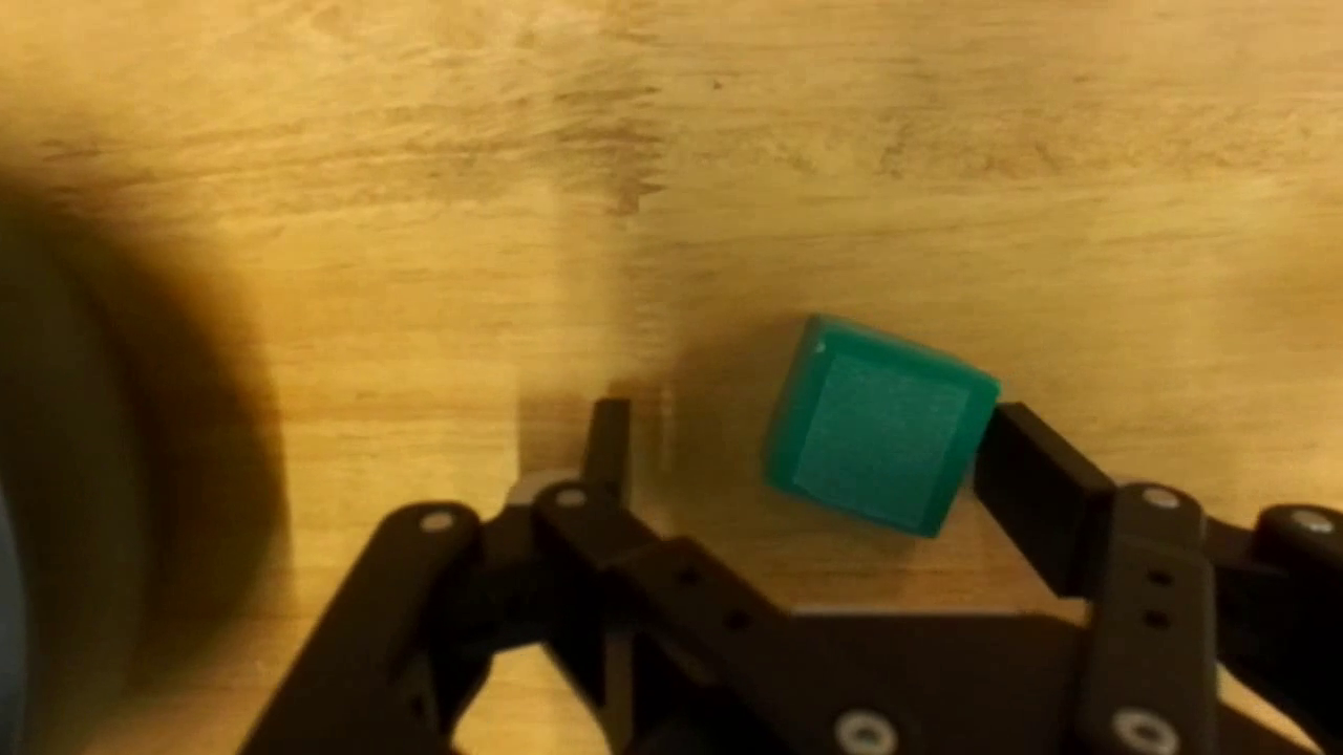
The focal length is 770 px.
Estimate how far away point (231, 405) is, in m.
0.170
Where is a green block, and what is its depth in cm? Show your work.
Pixel: (880, 432)
Opposite edges: (781, 394), (974, 460)
Span in the image = sqrt((974 - 781)^2 + (460 - 394)^2) = 204 px
Actual span ≈ 3.5 cm
Distance = focal length * actual span / span in the image = 770 * 3.5 / 204 = 13.2 cm
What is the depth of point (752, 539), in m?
0.164
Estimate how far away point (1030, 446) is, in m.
0.142
